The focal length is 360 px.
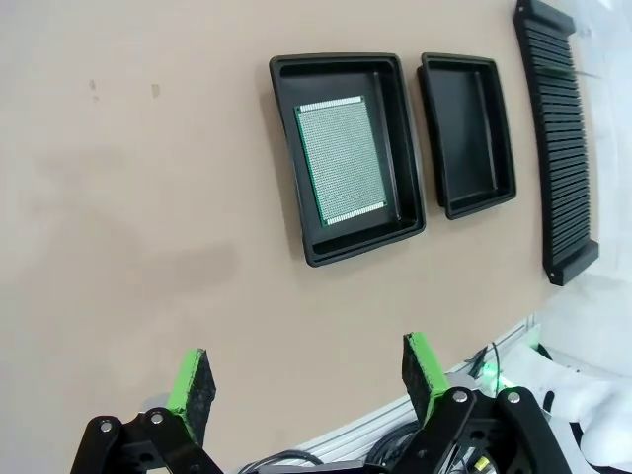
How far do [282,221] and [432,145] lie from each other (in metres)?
0.190

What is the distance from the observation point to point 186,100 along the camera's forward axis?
274 mm

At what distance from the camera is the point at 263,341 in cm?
33.6

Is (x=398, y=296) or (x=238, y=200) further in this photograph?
(x=398, y=296)

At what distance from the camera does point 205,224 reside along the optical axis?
29.8cm

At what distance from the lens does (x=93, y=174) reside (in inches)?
9.90

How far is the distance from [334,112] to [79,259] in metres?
0.269

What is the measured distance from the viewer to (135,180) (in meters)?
0.268

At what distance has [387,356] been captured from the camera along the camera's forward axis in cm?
40.4

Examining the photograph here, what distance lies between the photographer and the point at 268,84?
0.986 feet

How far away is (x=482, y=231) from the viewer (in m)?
0.440

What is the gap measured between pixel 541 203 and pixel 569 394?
42.1cm

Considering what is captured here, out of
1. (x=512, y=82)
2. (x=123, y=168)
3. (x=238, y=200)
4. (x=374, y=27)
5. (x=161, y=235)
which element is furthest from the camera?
(x=512, y=82)

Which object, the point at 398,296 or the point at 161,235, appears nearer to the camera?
the point at 161,235

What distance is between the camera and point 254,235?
317mm

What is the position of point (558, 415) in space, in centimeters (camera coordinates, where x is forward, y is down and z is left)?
(56.1, 36.4, -51.2)

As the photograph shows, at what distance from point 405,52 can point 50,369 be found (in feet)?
1.610

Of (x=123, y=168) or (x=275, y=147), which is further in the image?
(x=275, y=147)

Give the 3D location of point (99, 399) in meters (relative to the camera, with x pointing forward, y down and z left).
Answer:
(0.274, 0.150, 0.206)

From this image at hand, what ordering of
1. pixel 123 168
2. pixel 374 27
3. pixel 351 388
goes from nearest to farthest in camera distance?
pixel 123 168
pixel 374 27
pixel 351 388

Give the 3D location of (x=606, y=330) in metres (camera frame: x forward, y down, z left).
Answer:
(0.934, 0.314, -1.037)

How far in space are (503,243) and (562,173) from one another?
183mm

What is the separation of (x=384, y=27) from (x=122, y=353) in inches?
16.72
